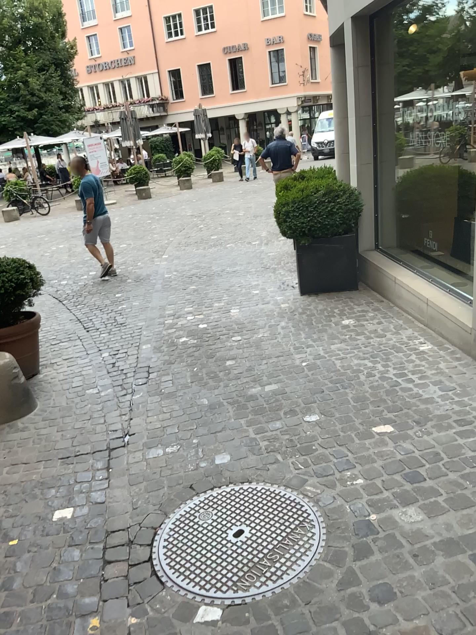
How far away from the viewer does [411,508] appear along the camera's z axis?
7.27ft

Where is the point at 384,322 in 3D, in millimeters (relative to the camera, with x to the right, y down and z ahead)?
(1252, 101, 4477)

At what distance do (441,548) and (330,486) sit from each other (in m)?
0.60

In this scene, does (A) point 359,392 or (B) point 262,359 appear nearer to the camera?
(A) point 359,392

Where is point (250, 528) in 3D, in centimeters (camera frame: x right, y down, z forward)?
(6, 94, 227)

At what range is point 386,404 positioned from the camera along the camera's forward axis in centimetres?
311

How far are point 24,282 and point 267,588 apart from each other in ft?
9.80

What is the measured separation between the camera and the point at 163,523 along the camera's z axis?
238 cm

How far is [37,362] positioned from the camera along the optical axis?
4516 mm

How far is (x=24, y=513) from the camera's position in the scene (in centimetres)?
254

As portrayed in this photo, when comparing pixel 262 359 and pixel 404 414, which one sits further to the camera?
pixel 262 359

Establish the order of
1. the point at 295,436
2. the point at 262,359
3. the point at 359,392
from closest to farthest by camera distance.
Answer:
the point at 295,436
the point at 359,392
the point at 262,359

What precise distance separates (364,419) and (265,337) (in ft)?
5.36

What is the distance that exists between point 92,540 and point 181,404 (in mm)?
1303

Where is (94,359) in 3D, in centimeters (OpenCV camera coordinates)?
(-123, 42, 456)

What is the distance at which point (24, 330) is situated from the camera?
3.88 metres

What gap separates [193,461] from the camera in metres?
2.84

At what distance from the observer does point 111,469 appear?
2875 millimetres

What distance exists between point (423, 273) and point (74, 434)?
316cm

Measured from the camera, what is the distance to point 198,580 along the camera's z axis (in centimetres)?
202

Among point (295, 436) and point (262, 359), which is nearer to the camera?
point (295, 436)

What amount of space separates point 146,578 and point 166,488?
572mm

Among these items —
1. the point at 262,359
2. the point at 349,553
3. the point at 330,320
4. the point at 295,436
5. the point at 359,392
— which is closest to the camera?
the point at 349,553
